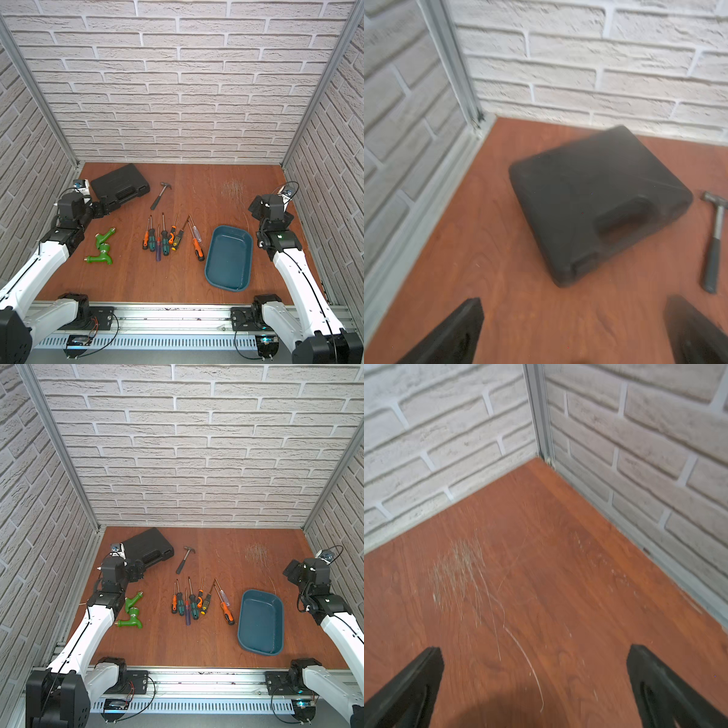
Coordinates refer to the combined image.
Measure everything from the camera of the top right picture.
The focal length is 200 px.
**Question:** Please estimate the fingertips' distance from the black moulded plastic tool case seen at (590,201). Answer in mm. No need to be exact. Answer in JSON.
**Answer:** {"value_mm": 195}

